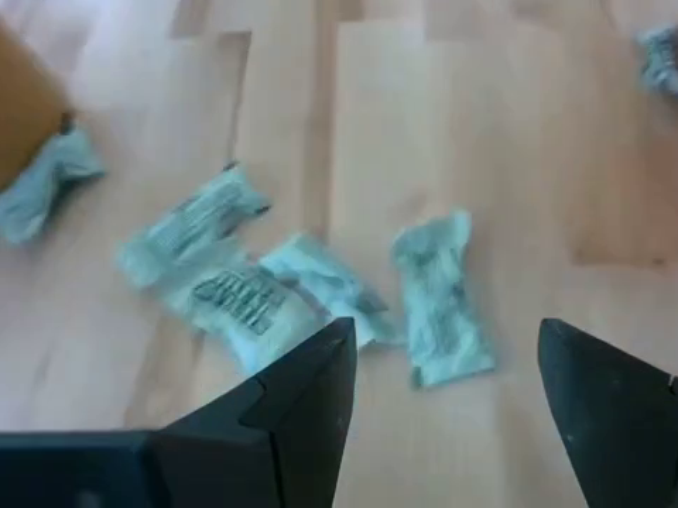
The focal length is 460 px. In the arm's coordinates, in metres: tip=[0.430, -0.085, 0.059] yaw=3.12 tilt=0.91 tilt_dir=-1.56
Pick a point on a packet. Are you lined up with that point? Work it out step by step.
Packet: at (449, 352)
Where the gripper would land if lowered vertically: (445, 386)
Gap right in the image ≈ 0.002 m
Gap up in the image ≈ 0.010 m
Image right, in the arm's axes = (cos(yaw), sin(yaw)) = (cos(3.12), sin(3.12)) = (-1.000, 0.022)
Image up, in the arm's axes = (-sin(yaw), cos(yaw)) = (-0.022, -1.000)
Move = gap right · image right + gap up · image up = 0.002 · (-1.000, 0.022) + 0.010 · (-0.022, -1.000) = (-0.002, -0.010) m
Goal = tip + move = (0.430, -0.085) + (-0.002, -0.010) = (0.428, -0.095) m
Distance to move = √((-0.002)² + (-0.010)²) = 0.010 m
Lined up (within 0.02 m)? 0.010 < 0.02, so yes
